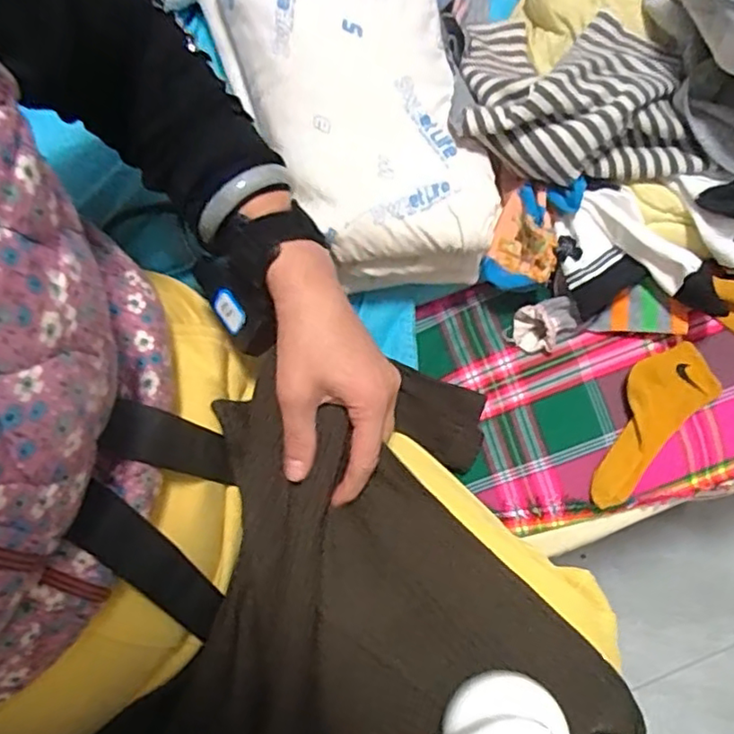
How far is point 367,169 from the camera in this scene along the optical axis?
1.576 feet

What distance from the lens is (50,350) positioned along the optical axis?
246mm

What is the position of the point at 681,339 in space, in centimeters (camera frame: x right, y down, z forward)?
(28.1, -2.2, 53.8)

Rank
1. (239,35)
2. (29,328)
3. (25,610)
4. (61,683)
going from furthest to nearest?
(239,35)
(61,683)
(25,610)
(29,328)

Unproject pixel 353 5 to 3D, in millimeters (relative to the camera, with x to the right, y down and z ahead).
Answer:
(-7, -262, 505)

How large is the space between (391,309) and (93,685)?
1.193ft

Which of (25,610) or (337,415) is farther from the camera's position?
(337,415)

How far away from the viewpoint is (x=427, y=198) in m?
0.479

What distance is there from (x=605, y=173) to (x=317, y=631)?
43.0 cm

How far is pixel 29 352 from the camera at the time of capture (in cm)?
23.8

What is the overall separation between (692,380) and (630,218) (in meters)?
0.147

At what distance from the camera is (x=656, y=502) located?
0.516m

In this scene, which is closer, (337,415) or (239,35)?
(337,415)

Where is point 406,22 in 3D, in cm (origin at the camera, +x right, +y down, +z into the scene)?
(3.3, -25.1, 50.3)

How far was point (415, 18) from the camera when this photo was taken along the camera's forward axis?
20.24 inches

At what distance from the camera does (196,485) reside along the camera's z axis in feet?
1.279

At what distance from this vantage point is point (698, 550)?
0.946 meters

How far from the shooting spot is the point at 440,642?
383 mm

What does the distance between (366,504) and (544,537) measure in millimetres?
200

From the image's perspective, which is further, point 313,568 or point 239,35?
point 239,35

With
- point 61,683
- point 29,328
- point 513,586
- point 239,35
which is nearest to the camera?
point 29,328

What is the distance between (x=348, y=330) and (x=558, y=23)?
361 millimetres

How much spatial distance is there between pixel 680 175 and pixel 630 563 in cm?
65.7
